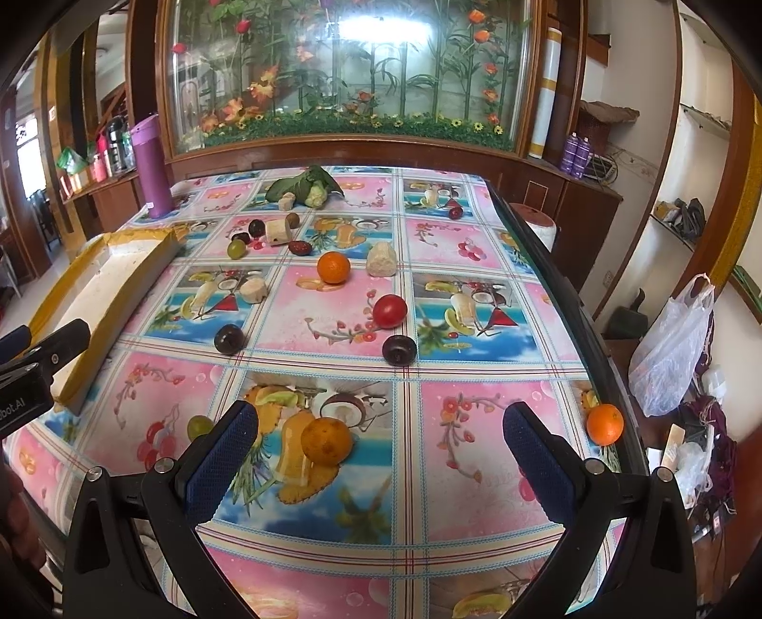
[request] Could you estimate how far the red tomato at pixel (390, 310) is from the camera in cm? Number only.
[reply] 25.4
[request] Report the depth value at the orange at pixel (604, 420). I need it in cm. Number only.
[reply] 17.1
[request] 6 cm: is the red tomato at pixel (390, 310) wider than that?
[reply] no
